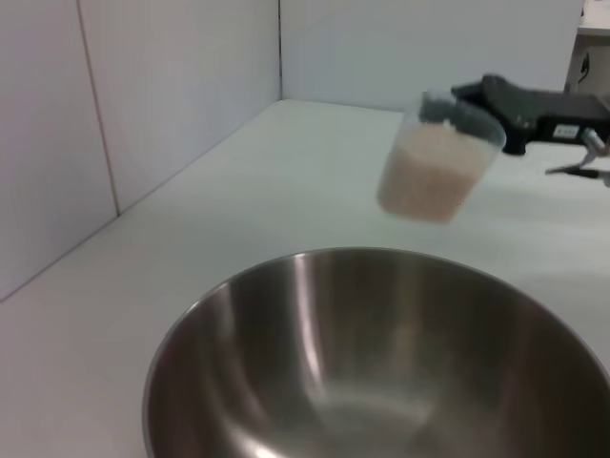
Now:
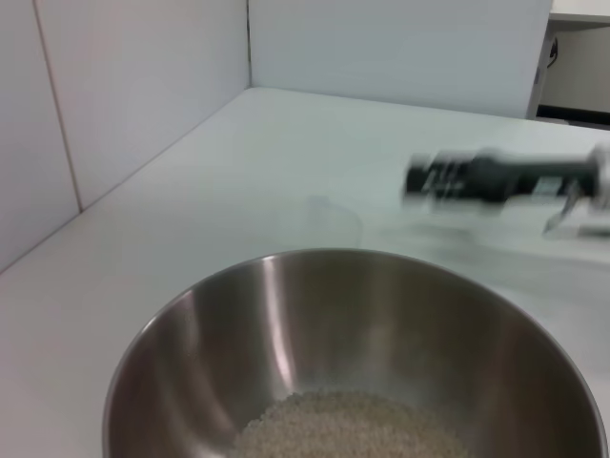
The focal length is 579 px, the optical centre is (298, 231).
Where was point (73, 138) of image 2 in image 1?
[115, 145]
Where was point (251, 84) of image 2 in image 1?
[281, 98]
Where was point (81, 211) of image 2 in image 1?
[119, 214]
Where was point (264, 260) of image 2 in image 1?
[295, 257]
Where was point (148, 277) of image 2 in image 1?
[182, 276]
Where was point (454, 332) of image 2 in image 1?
[478, 330]
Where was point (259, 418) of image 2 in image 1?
[290, 409]
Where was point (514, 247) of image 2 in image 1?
[539, 254]
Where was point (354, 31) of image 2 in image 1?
[382, 45]
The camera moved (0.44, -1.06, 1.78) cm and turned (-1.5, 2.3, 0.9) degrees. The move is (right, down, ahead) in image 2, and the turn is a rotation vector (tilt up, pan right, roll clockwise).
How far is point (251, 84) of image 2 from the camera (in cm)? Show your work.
In image 1: (281, 98)
Lens distortion: small
Corrected for the turn = (281, 98) rotated by (1.5, -2.3, -0.9) degrees = (255, 82)
Disparity in x = 255 - 251 = 4 px, too small to triangulate
Depth ~ 87.5 cm
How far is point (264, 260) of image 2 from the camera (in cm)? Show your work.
In image 1: (295, 257)
Lens distortion: small
Corrected for the turn = (295, 257) rotated by (1.5, -2.3, -0.9) degrees = (272, 242)
Disparity in y = 242 - 260 = -18 px
Pixels from centre = 242 - 231 = 11 px
Depth = (focal length * move down - pixels from centre * move ahead) / disparity = (579 * (-1.06) - 11 * 1.78) / (-18) = (-613.74 - 19.58) / (-18) = -633.32 / (-18) = 35.2 cm
